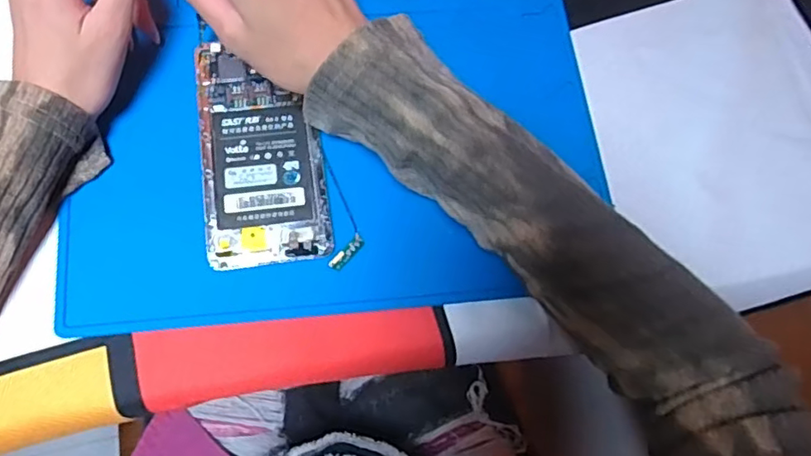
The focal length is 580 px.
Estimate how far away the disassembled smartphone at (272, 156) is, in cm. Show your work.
Edge pixels: (212, 41), (232, 270)
True size across the view ≈ 13.6 cm
Size in the image = √((232 − 212)² + (270 − 41)²) = 230 px
Depth = focal length × true size ÷ size in the image = 580 × 13.6 ÷ 230 = 34.3 cm
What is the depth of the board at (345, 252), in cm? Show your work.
Edge pixels: (362, 237), (331, 269)
True size across the view ≈ 2.5 cm
Size in the image = √((362 − 331)² + (269 − 237)²) = 45 px
Depth = focal length × true size ÷ size in the image = 580 × 2.5 ÷ 45 = 32.2 cm
